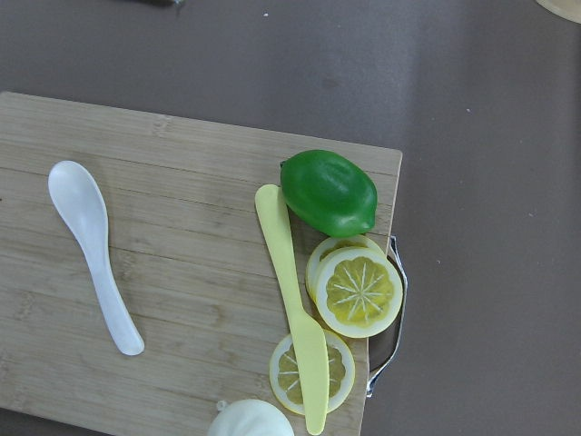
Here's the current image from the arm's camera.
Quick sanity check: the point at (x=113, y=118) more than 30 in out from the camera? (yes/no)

no

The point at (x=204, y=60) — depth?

13.8 in

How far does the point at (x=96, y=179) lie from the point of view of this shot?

12.9 in

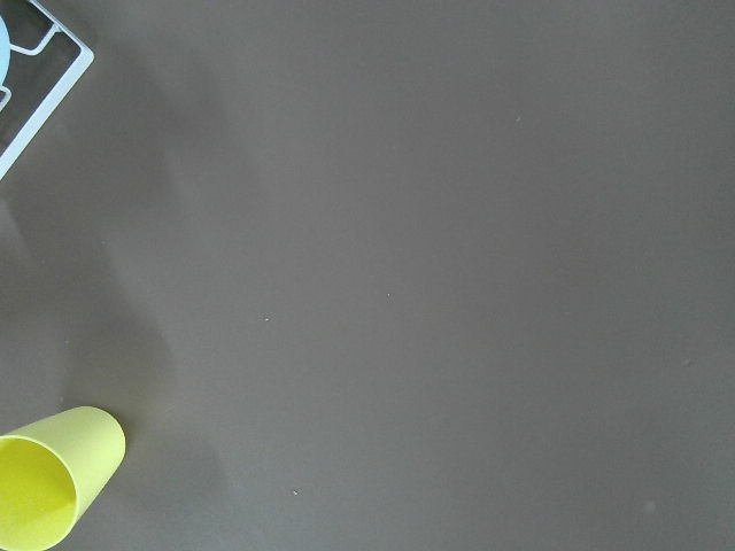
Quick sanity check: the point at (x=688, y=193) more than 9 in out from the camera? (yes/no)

yes

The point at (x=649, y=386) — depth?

15.0 in

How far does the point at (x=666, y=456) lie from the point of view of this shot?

15.2 in

